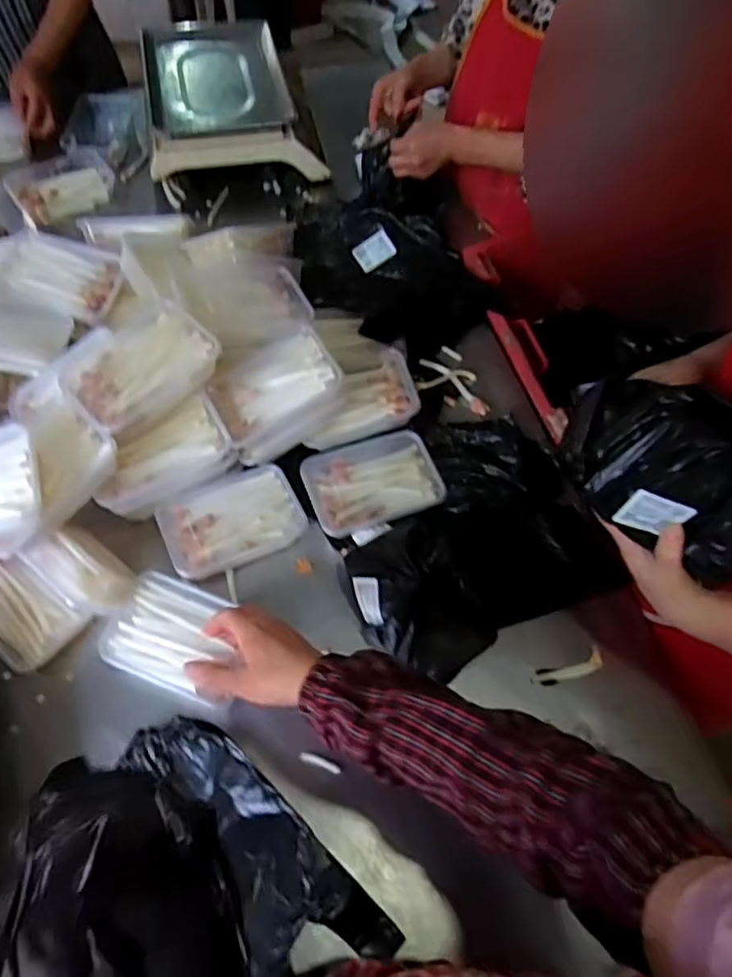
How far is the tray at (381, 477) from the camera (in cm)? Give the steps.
Edge pixels: (310, 502), (432, 461)
Actual size ≈ 16.6 cm
Apparent size = √((432 − 310)² + (502 − 461)²) = 129 px
Focal length ≈ 640 px
Depth = focal length × actual size ÷ apparent size = 640 × 16.6 ÷ 129 = 82.4 cm
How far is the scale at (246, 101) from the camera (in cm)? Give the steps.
Edge pixels: (150, 170), (330, 171)
Actual size ≈ 32.3 cm
Apparent size = √((330 − 150)² + (171 − 170)²) = 180 px
Depth = focal length × actual size ÷ apparent size = 640 × 32.3 ÷ 180 = 114.8 cm
